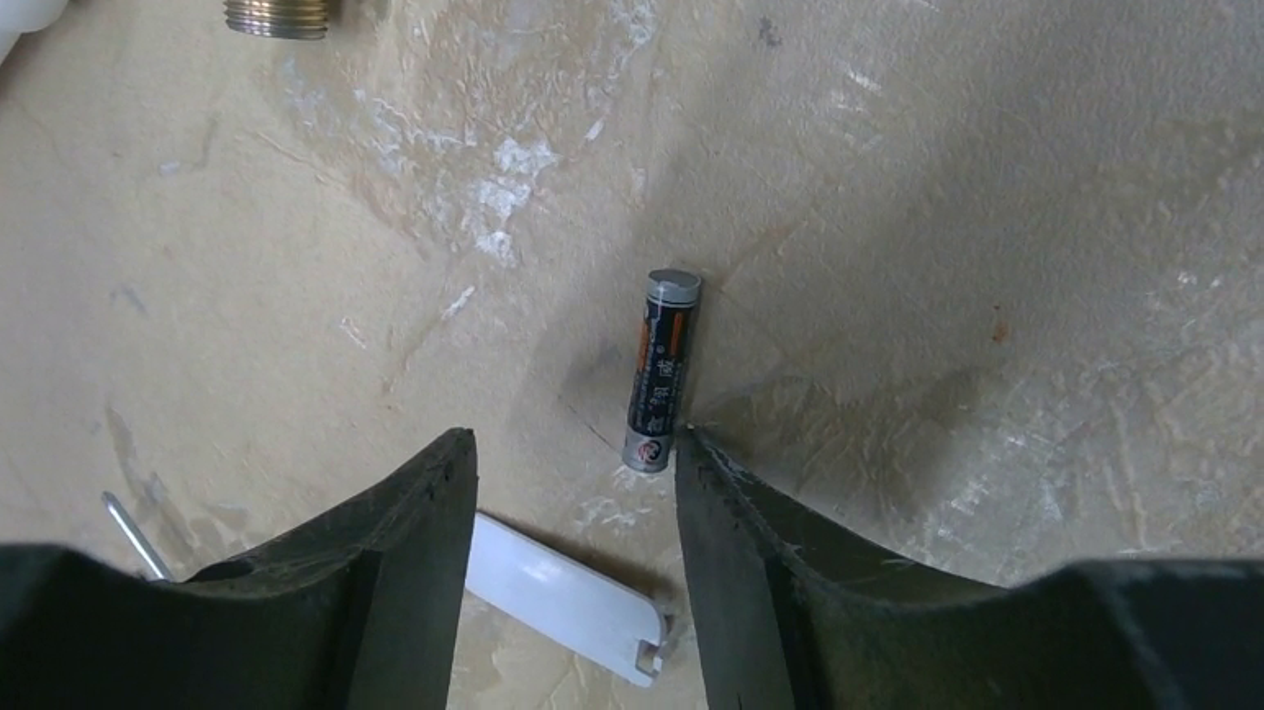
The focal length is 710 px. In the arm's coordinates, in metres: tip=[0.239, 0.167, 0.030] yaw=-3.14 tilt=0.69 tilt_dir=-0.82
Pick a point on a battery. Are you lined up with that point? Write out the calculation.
Battery: at (673, 285)
Where the gripper would land if it went straight down: (605, 425)
Error right in the image ≈ 0.017 m
Error up in the image ≈ 0.037 m
Image right, in the arm's axes = (cos(yaw), sin(yaw)) = (cos(-3.14), sin(-3.14)) = (-1.000, -0.002)
Image up, in the arm's axes = (-sin(yaw), cos(yaw)) = (0.002, -1.000)
Move = error right × image right + error up × image up = 0.017 × (-1.000, -0.002) + 0.037 × (0.002, -1.000) = (-0.017, -0.037) m
New position = tip + move = (0.239, 0.167) + (-0.017, -0.037) = (0.222, 0.130) m
Length of the move = √((-0.017)² + (-0.037)²) = 0.041 m
Lined up (within 0.02 m)? 0.041 ≥ 0.02, so no
